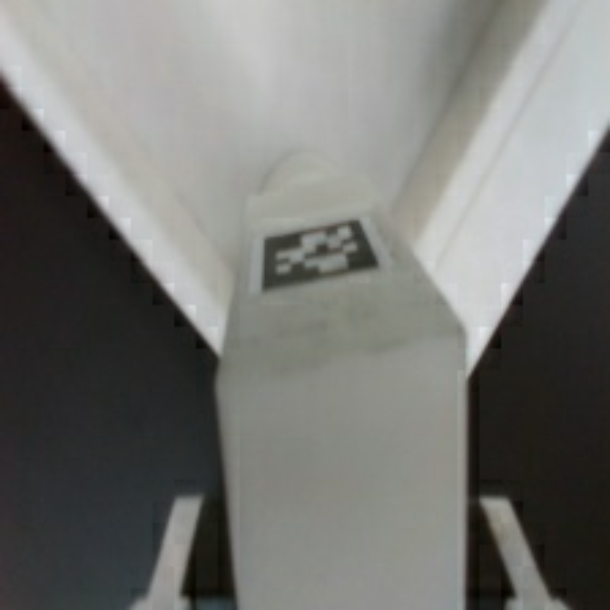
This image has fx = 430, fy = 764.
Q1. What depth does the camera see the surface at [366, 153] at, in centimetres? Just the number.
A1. 14.0

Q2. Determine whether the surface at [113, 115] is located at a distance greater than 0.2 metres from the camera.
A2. nope

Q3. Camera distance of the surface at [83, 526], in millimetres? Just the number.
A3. 154

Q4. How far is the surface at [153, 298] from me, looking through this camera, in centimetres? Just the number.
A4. 14.2

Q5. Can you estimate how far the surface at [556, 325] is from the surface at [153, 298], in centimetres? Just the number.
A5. 14.1

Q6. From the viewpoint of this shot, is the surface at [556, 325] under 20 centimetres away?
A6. yep

